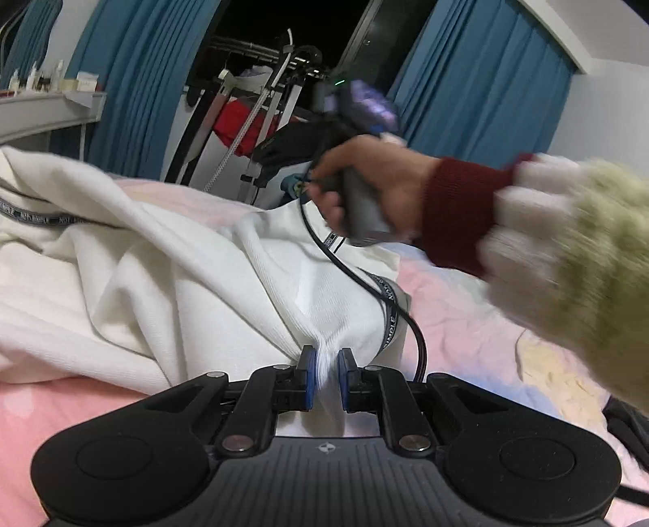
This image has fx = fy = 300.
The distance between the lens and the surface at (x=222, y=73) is 79 cm.
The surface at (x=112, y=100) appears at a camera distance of 118 cm.
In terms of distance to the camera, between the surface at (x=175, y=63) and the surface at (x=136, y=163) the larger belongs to the surface at (x=136, y=163).
